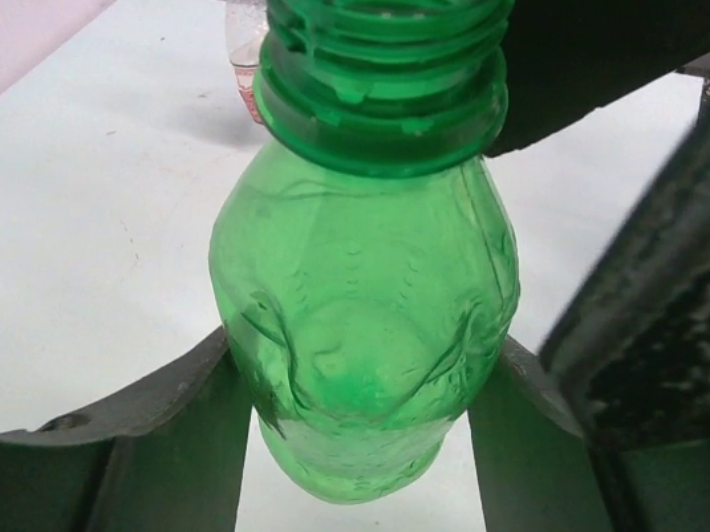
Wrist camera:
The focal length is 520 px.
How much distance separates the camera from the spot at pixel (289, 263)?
Around 85 mm.
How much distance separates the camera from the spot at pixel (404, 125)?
Around 69 mm.
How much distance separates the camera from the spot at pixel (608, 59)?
Around 89 mm.
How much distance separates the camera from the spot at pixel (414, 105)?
Around 67 mm.
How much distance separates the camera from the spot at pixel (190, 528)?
Around 92 mm.
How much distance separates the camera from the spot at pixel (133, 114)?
Around 541 mm.
